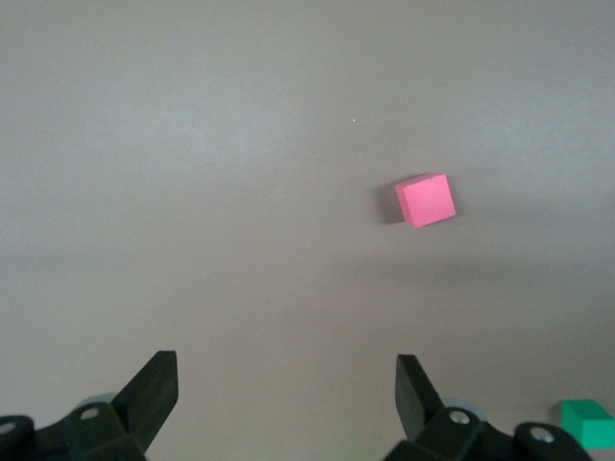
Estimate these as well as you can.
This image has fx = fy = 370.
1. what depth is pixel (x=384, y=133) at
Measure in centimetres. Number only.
54.7
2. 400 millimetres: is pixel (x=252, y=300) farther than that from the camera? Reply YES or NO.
YES
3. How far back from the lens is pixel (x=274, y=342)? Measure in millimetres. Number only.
617
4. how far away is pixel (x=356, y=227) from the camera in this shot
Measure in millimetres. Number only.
576
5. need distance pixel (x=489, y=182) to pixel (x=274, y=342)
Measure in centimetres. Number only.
42.1
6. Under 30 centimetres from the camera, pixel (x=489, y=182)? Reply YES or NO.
NO
